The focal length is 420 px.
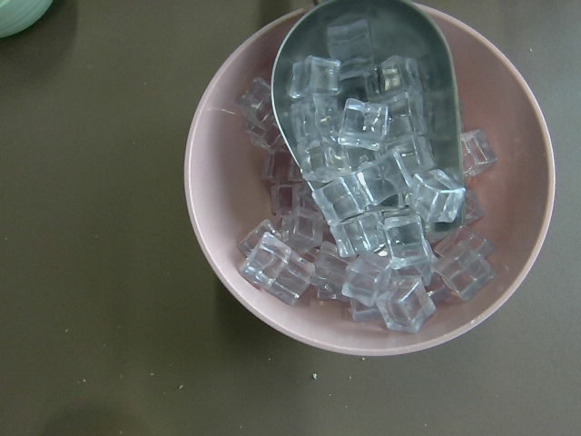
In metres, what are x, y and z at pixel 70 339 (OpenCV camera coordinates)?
(-0.167, 0.093, 0.317)

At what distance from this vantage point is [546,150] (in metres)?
0.224

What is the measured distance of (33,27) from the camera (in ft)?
1.165

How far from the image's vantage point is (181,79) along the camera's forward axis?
342 mm

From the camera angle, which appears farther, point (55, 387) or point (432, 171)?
point (55, 387)

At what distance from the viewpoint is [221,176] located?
0.266 metres

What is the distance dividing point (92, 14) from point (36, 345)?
272 mm

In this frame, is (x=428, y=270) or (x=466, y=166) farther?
(x=466, y=166)

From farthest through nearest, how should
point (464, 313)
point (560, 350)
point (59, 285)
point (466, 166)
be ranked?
point (59, 285), point (560, 350), point (466, 166), point (464, 313)

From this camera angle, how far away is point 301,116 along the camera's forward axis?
0.803ft

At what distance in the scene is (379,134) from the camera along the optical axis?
0.768 feet

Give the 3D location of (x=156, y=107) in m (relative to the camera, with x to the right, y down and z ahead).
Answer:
(-0.109, -0.088, 0.340)

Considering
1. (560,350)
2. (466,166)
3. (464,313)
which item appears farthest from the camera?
(560,350)

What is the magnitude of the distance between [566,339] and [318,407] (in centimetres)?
18.5

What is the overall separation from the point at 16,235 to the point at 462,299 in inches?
12.92

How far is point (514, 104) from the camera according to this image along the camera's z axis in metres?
0.239

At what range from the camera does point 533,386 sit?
297 millimetres

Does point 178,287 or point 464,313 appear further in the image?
point 178,287

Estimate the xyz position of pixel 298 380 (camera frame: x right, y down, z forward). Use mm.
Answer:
(5, 119, 305)

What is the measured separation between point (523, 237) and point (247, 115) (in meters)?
0.179

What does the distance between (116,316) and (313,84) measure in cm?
22.3

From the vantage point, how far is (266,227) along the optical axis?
0.898ft

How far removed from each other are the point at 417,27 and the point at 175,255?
22.6cm
